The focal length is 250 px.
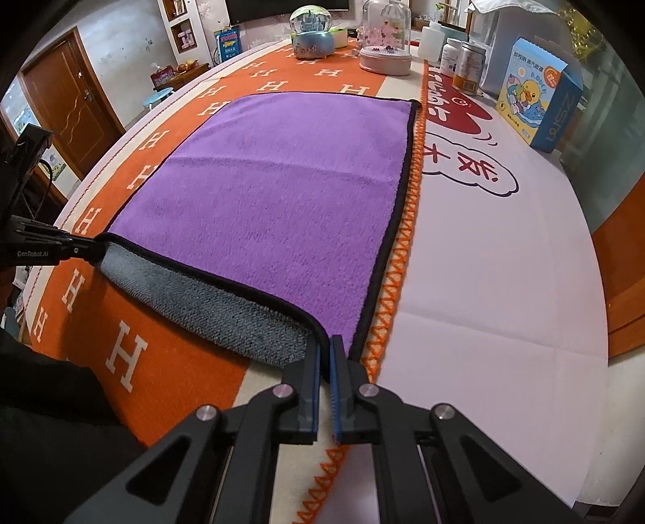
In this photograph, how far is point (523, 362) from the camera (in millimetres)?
128

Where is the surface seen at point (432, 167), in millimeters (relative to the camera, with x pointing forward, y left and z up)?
(212, -109, 110)

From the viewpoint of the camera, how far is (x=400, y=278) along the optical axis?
161mm

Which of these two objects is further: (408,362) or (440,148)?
(440,148)

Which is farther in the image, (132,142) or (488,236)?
(132,142)

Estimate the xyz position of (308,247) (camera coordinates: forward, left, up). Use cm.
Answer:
(17.1, 1.1, 2.1)

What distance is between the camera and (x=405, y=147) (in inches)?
8.49

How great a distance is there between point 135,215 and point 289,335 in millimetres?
227

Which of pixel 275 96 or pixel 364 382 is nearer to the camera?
pixel 364 382

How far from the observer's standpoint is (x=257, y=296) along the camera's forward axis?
0.138 metres

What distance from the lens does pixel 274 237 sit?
177mm

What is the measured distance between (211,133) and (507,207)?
0.359 metres

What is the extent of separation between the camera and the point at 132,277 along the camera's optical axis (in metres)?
0.157

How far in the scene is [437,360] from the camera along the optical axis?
13.7cm

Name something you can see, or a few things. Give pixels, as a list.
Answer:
- pink domed ornament (384, 40)
- snow globe (312, 34)
- door (68, 108)
- blue duck box (536, 93)

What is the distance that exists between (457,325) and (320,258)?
104 millimetres

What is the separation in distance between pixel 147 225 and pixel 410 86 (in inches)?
17.65

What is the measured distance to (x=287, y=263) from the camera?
167mm
